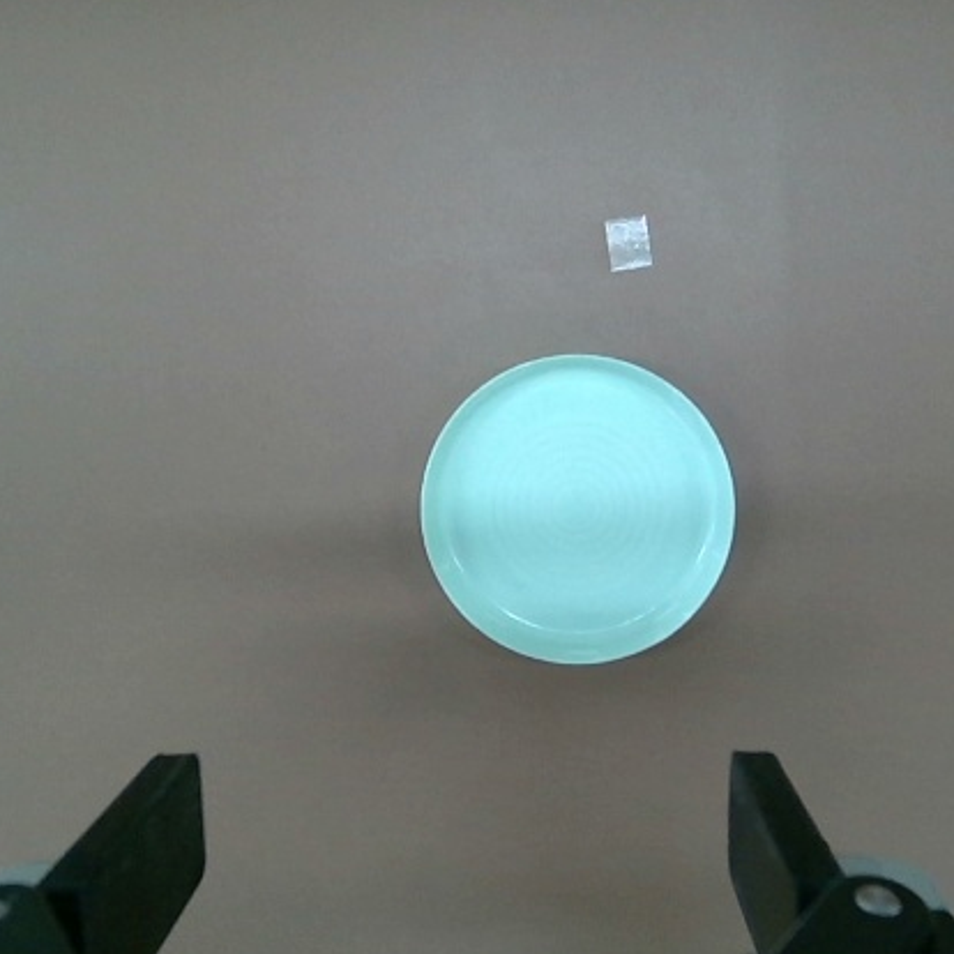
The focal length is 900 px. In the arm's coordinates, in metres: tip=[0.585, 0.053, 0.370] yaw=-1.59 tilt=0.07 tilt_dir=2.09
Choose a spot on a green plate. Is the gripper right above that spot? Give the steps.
Green plate: at (579, 496)
Where the gripper would land: (542, 464)
Offset right in the picture ≈ 0.022 m
Offset up in the picture ≈ -0.020 m
Picture right, in the arm's axes = (cos(yaw), sin(yaw)) = (cos(-1.59), sin(-1.59)) = (-0.019, -1.000)
Picture up, in the arm's axes = (-sin(yaw), cos(yaw)) = (1.000, -0.019)
Move = offset right * picture right + offset up * picture up = 0.022 * (-0.019, -1.000) + (-0.020) * (1.000, -0.019) = (-0.020, -0.022) m
Goal = tip + move = (0.585, 0.053) + (-0.020, -0.022) = (0.565, 0.031) m
Distance to move = sqrt((-0.020)^2 + (-0.022)^2) = 0.030 m
Lined up (within 0.02 m)? 0.030 >= 0.02, so no
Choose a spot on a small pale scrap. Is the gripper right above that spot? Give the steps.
Small pale scrap: at (625, 231)
Where the gripper would land: (542, 464)
Offset right in the picture ≈ 0.051 m
Offset up in the picture ≈ 0.135 m
Picture right, in the arm's axes = (cos(yaw), sin(yaw)) = (cos(-1.59), sin(-1.59)) = (-0.019, -1.000)
Picture up, in the arm's axes = (-sin(yaw), cos(yaw)) = (1.000, -0.019)
Move = offset right * picture right + offset up * picture up = 0.051 * (-0.019, -1.000) + 0.135 * (1.000, -0.019) = (0.134, -0.054) m
Goal = tip + move = (0.585, 0.053) + (0.134, -0.054) = (0.719, -0.001) m
Distance to move = sqrt(0.134^2 + (-0.054)^2) = 0.144 m
Lined up (within 0.02 m)? 0.144 >= 0.02, so no
